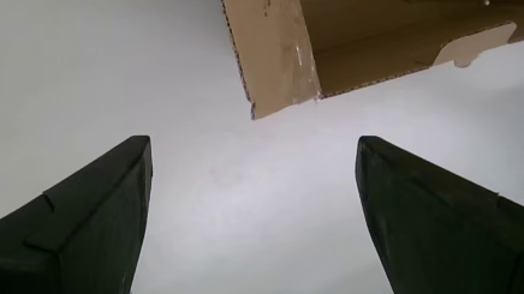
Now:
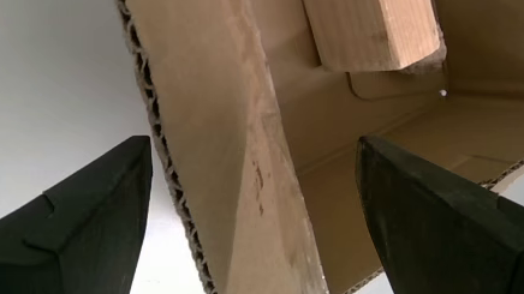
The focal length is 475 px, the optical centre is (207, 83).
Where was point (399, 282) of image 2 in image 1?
on the gripper
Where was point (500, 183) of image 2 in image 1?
[468, 50]
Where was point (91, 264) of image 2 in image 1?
on the gripper
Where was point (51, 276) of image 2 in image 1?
on the gripper
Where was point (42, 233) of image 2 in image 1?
on the gripper
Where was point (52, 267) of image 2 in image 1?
on the gripper
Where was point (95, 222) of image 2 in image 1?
on the gripper
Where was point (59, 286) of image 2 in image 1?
on the gripper
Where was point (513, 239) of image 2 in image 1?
on the gripper
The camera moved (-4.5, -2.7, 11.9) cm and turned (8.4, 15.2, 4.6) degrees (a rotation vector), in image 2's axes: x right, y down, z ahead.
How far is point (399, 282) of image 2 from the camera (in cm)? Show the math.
In image 1: it moves with the camera, so can't triangulate
Depth by eye ≈ 8.7 cm
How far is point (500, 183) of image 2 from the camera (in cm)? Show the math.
In image 1: (468, 50)
Lens distortion: small
Corrected for the turn = (468, 50) rotated by (-8.4, -15.2, -4.6) degrees = (321, 106)
Disparity in x = 321 - 500 = -179 px
Pixels from centre = 321 - 207 = 114 px
Depth = (focal length * move right - pixels from centre * move ahead) / disparity = (475 * (-4.5) - 114 * 11.9) / (-179) = (-2137.5 - 1356.6) / (-179) = -3494.1 / (-179) = 19.5 cm
